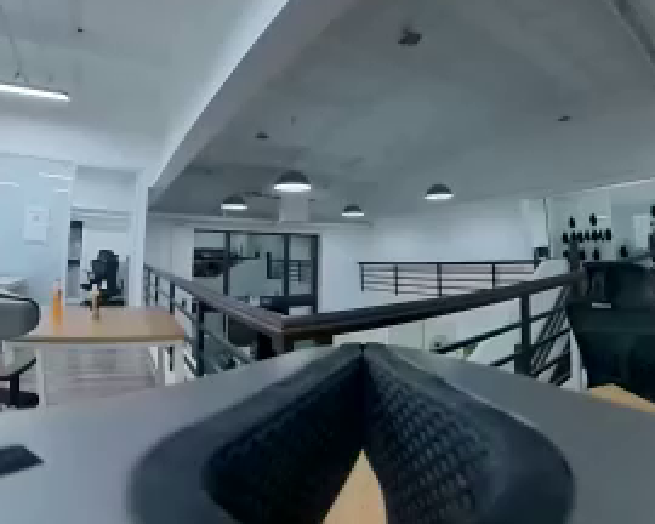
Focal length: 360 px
Q1. How far away from the viewer does the point at (260, 180) sit? Answer in m. Return JSON.
A1. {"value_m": 7.23}

Q2. Estimate the distance from the camera to the point at (360, 20). Answer in m. Return JSON.
A2. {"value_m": 3.09}

Q3. What is the direct line distance between the point at (360, 20) and the point at (527, 15)? Answer in m. Return JSON.
A3. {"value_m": 1.74}

Q4. Which is nearer to us in this shot, the point at (454, 277) or the point at (527, 15)? Return JSON.
A4. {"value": "point at (527, 15)"}

Q5. quick q: the point at (408, 27) under 5.1 metres from the cam? Return JSON.
A5. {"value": true}

Q6. If I'm looking through this camera, how far away is the point at (559, 231)? Answer in m. Return JSON.
A6. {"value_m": 5.46}

Q7. i need the depth for the point at (115, 83)
Answer in m. Return JSON.
A7. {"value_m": 4.34}

